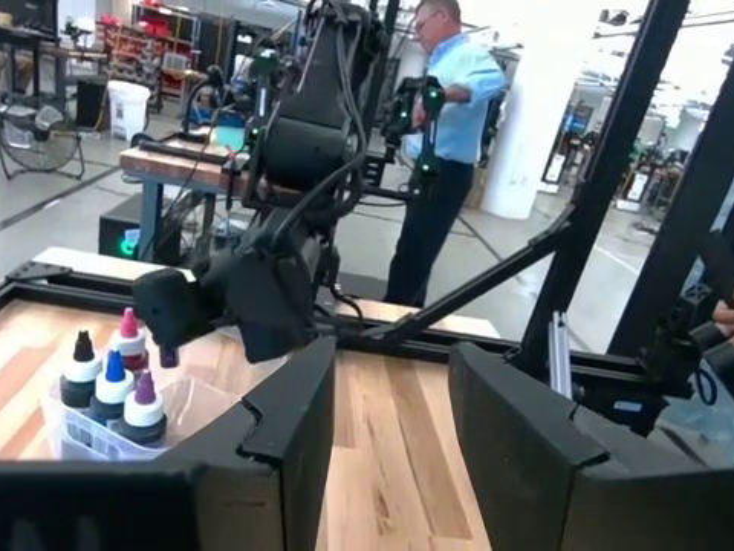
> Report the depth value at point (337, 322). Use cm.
About 74.0 cm
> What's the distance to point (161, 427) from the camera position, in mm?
About 369 mm
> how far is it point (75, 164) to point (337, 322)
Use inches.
About 169.8 in
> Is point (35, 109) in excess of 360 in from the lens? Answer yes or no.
No
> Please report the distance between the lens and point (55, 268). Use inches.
About 27.8 in
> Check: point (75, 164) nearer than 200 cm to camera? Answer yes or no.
No
